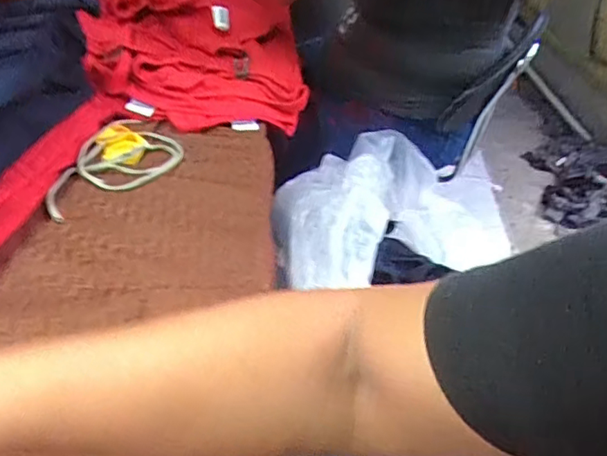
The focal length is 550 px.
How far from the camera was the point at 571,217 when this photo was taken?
176.3 centimetres

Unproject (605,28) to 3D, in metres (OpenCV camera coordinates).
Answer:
(1.090, -0.719, 1.975)

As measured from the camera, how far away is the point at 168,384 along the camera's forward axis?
259 millimetres

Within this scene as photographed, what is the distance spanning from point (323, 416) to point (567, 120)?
2341 millimetres

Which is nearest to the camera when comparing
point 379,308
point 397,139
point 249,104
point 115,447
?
point 115,447

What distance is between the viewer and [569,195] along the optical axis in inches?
71.11

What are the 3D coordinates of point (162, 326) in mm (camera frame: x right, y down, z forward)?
(-72, 50, 279)

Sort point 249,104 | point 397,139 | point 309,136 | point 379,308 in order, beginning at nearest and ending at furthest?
1. point 379,308
2. point 249,104
3. point 309,136
4. point 397,139

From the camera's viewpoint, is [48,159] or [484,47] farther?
[484,47]

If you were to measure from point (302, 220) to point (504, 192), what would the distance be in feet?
4.794

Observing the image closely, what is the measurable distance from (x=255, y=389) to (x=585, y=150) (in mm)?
2215

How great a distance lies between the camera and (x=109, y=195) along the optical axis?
609 millimetres

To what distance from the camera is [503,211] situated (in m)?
1.828

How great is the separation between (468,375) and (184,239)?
389 millimetres

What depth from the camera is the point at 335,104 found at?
3.643 ft

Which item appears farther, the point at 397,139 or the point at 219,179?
the point at 397,139

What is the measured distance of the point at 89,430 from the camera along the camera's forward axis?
25.2cm

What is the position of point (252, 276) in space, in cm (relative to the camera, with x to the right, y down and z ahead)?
(-4.8, 4.5, 51.7)

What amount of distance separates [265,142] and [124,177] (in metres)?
0.193

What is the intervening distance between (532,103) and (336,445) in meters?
2.212

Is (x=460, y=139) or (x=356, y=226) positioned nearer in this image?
(x=356, y=226)

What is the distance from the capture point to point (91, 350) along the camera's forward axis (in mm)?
256

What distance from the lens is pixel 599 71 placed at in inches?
82.96
